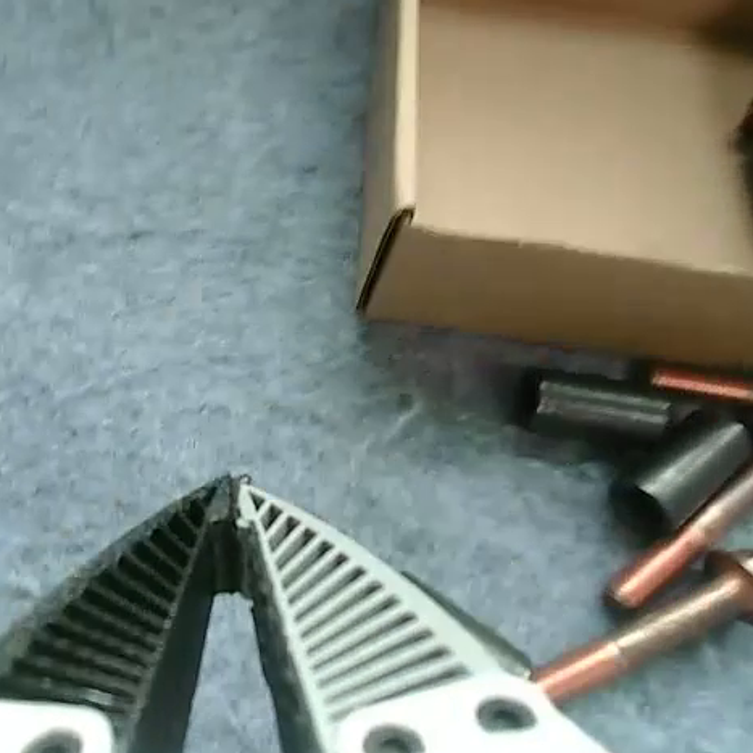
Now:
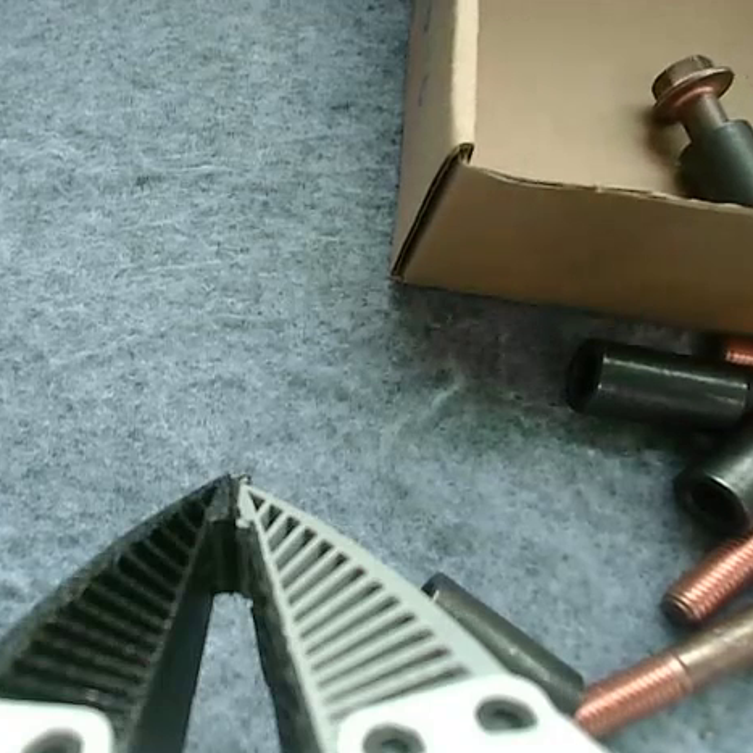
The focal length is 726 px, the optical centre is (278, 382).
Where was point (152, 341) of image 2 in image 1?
[146, 374]
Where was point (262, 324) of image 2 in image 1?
[243, 359]
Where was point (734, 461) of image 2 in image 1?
[658, 471]
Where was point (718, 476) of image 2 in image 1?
[643, 484]
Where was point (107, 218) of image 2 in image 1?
[104, 269]
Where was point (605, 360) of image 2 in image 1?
[542, 386]
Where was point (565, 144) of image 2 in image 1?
[505, 199]
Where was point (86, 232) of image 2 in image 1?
[86, 282]
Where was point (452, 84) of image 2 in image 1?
[398, 151]
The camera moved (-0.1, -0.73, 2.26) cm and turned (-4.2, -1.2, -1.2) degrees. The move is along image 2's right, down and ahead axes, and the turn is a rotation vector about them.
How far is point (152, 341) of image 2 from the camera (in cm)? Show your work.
Match in image 1: (146, 374)
Lens distortion: small
Corrected for the turn = (146, 374) rotated by (4.2, 1.2, 1.2) degrees = (162, 318)
Parallax in y = 318 - 341 = -23 px
Pixels from centre = 318 - 382 = -64 px
Depth = (focal length * move down - pixels from centre * move ahead) / parallax = (726 * (-0.73) - (-64) * 2.26) / (-23) = (-529.98 - (-144.64)) / (-23) = -385.34 / (-23) = 16.8 cm
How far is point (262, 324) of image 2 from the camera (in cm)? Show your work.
Match in image 1: (243, 359)
Lens distortion: small
Corrected for the turn = (243, 359) rotated by (4.2, 1.2, 1.2) degrees = (259, 305)
Parallax in y = 305 - 324 = -19 px
Pixels from centre = 305 - 382 = -77 px
Depth = (focal length * move down - pixels from centre * move ahead) / parallax = (726 * (-0.73) - (-77) * 2.26) / (-19) = (-529.98 - (-174.02)) / (-19) = -355.96 / (-19) = 18.7 cm
